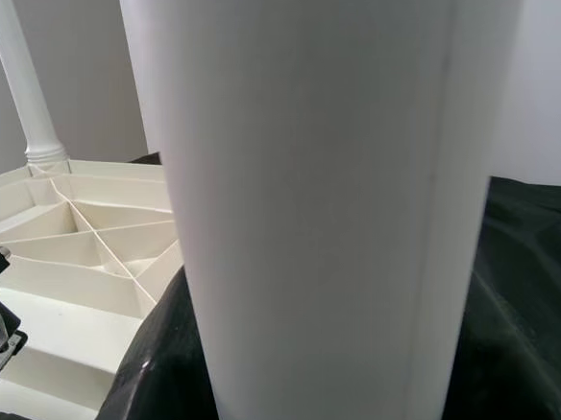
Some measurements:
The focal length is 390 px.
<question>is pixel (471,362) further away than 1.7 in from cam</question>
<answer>Yes</answer>
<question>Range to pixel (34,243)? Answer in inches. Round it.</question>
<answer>Pixel (34,243) sits 14 in from the camera.</answer>
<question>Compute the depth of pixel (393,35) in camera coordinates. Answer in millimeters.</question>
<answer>Seen from the camera, pixel (393,35) lies at a depth of 47 mm.</answer>
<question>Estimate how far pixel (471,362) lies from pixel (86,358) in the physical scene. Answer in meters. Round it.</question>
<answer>The distance from pixel (86,358) to pixel (471,362) is 0.25 m.</answer>
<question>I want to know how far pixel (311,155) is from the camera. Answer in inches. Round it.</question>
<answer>From the lens, pixel (311,155) is about 2 in away.</answer>
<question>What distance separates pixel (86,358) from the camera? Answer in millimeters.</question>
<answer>From where the picture was taken, pixel (86,358) is about 246 mm away.</answer>
